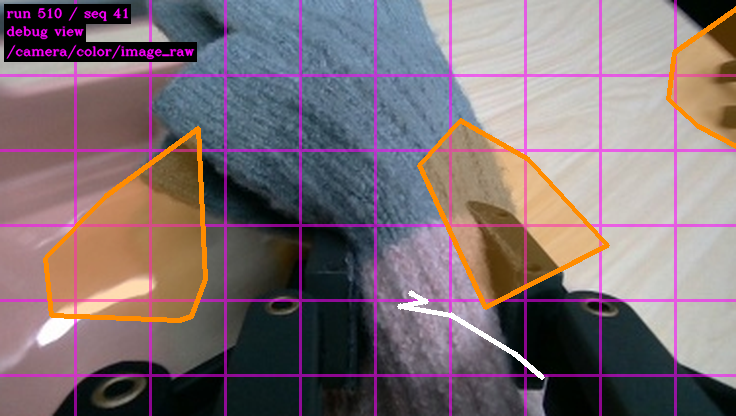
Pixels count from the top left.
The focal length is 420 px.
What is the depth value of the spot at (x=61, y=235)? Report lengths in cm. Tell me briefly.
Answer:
Approximately 20.4cm.
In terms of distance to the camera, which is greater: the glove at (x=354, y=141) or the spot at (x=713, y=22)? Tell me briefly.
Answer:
That would be the spot at (x=713, y=22).
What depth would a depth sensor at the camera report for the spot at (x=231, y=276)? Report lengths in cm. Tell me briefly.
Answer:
It's about 21.8cm away.
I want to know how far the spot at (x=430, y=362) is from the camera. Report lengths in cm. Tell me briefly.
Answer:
Somewhere near 7.6cm.
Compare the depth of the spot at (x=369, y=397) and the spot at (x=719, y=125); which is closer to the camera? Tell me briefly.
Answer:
The spot at (x=369, y=397) is closer.
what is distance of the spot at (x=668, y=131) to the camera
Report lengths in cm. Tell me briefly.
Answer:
Looks like 40.4cm.
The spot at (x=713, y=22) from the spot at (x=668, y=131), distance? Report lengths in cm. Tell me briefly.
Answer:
I get 35.5cm.
